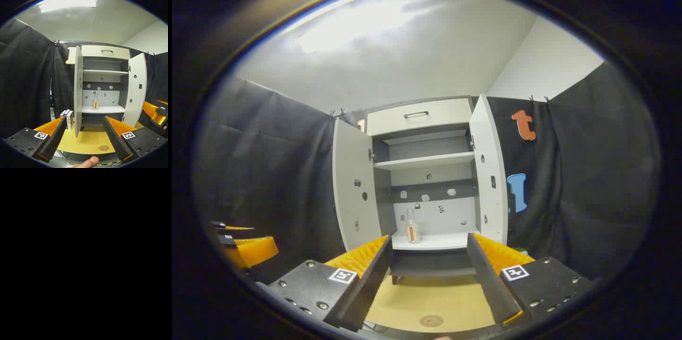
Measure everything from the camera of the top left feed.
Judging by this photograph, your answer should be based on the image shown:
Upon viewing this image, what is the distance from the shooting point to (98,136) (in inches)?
23.12

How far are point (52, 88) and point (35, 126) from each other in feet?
2.08

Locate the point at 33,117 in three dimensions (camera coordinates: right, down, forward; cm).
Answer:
(-57.5, 42.7, 62.0)

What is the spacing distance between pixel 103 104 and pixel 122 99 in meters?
0.25

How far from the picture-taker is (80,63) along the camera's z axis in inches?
20.83

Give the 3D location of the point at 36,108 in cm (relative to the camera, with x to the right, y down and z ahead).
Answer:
(-56.0, 31.9, 70.5)

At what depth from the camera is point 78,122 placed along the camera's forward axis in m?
0.48

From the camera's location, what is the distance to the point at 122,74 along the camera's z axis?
757mm

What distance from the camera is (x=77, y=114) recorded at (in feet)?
1.52

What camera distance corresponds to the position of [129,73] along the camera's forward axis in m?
0.62

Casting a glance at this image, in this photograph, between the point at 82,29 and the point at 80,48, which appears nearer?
the point at 80,48

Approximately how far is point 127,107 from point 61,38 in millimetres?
2487

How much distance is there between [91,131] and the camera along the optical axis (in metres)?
0.70

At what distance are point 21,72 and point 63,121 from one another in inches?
25.36

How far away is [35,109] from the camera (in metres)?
0.67

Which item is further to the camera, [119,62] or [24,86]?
[119,62]

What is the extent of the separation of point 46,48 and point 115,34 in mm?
2007

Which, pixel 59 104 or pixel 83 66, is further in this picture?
pixel 59 104

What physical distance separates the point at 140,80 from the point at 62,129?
1.839 ft

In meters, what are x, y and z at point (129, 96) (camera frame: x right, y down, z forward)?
(0.416, 0.131, 0.584)

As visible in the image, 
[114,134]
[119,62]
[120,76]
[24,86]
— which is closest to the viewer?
[114,134]

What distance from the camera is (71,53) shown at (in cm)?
95.2

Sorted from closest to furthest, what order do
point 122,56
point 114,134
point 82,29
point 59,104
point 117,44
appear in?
point 114,134 < point 122,56 < point 59,104 < point 82,29 < point 117,44
